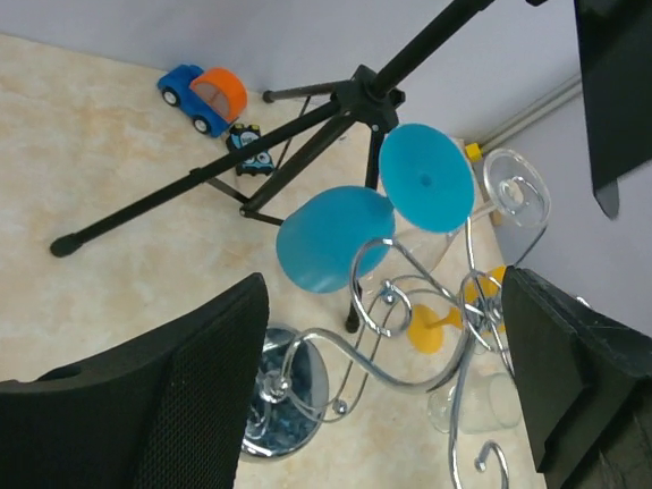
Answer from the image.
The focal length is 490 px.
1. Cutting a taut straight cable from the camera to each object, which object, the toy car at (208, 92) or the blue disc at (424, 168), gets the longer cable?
the toy car
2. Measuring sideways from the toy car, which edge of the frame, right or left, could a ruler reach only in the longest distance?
right
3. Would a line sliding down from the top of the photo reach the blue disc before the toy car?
no
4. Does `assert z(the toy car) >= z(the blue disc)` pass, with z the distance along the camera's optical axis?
yes
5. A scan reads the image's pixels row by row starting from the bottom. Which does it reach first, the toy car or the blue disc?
the blue disc
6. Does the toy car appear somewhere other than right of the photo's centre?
yes
